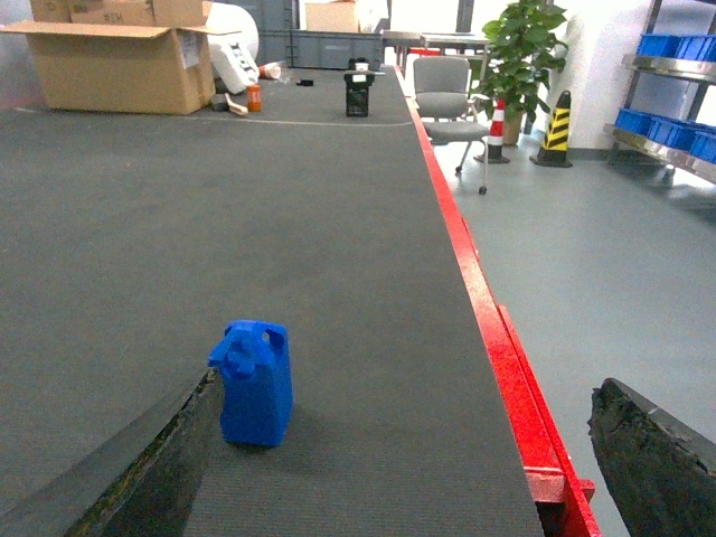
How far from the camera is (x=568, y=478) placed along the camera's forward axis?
1.060 feet

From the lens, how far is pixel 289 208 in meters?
0.781

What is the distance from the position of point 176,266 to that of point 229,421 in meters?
0.323

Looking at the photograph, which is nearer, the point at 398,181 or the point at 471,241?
the point at 471,241

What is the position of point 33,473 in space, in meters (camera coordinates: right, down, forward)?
(-0.237, 0.138, 0.315)

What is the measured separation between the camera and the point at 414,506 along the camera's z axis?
0.302m

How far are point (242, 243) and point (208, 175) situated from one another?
0.348 metres

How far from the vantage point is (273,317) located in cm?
49.0

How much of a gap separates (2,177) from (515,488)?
3.442 ft

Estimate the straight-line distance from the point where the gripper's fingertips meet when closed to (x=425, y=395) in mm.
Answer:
304

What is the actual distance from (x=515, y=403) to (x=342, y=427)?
153 mm

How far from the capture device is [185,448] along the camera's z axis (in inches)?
3.18

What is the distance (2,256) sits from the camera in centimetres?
59.2

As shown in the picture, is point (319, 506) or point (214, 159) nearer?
point (319, 506)

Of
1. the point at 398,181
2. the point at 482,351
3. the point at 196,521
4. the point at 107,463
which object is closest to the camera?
the point at 107,463

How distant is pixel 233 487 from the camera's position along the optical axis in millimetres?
310

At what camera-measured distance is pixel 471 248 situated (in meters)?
0.652

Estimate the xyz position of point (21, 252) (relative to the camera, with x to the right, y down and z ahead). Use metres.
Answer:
(-0.472, -0.036, 0.607)

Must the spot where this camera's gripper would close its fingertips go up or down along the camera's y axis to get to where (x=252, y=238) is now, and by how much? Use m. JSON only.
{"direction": "up", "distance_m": 0.082}

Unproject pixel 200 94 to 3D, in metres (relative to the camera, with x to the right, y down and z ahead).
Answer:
(-0.568, -0.630, 1.519)

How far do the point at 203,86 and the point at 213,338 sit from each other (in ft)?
4.486

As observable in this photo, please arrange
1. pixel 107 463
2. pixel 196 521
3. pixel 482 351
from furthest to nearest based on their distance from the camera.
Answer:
pixel 482 351
pixel 196 521
pixel 107 463

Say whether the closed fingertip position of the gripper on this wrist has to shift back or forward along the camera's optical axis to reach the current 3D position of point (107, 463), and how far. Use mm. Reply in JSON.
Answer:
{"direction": "back", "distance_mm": 33}

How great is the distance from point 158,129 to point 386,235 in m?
0.896

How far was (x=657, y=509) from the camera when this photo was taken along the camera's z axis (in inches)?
3.15

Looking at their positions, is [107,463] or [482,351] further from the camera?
[482,351]

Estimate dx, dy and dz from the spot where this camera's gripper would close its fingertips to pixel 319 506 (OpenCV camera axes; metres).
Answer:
(-0.041, 0.131, 0.199)
